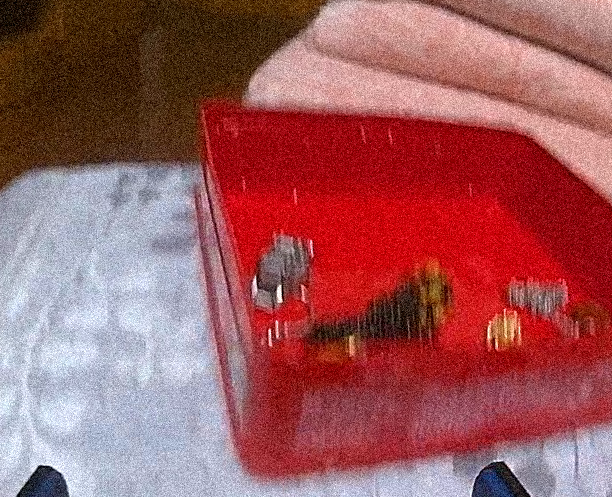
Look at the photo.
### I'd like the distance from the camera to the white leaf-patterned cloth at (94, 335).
About 9.5 inches.

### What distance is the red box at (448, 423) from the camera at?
About 7.6 inches.

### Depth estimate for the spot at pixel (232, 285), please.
About 7.6 inches.

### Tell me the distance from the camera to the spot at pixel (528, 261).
About 14.3 inches.

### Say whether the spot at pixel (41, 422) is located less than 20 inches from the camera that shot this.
Yep.

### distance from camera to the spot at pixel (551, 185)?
About 14.4 inches.

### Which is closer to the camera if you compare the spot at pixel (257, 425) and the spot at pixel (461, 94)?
The spot at pixel (257, 425).

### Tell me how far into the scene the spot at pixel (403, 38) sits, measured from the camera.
About 34.4 inches.

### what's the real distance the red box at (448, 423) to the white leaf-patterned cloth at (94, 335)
About 6.5 inches.

